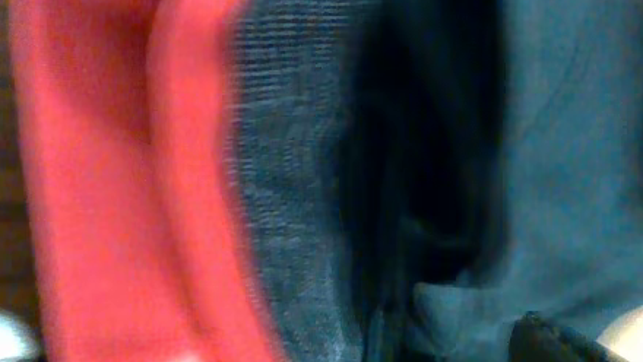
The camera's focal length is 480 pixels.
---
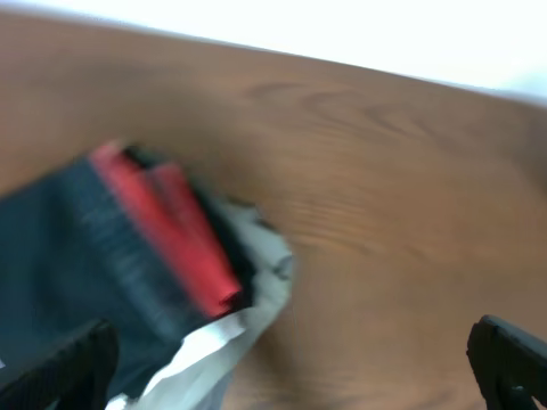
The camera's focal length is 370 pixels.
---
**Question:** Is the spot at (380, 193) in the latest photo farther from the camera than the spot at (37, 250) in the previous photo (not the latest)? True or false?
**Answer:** true

